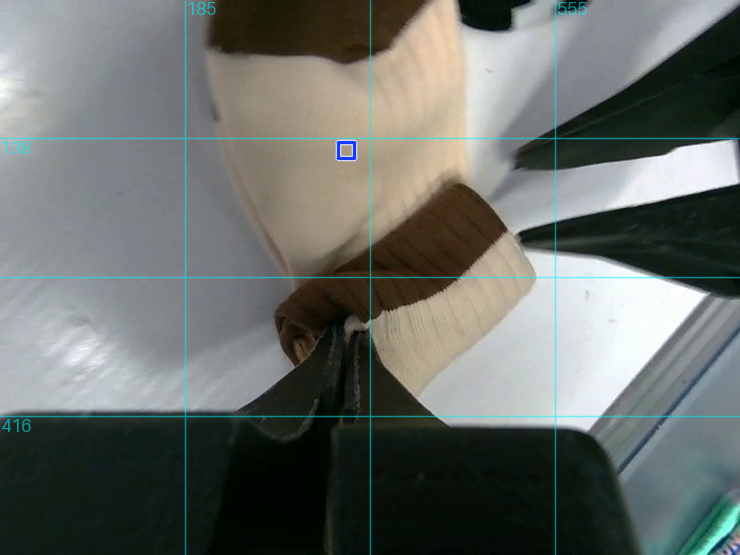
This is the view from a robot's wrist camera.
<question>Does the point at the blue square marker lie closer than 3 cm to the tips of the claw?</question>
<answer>No.</answer>
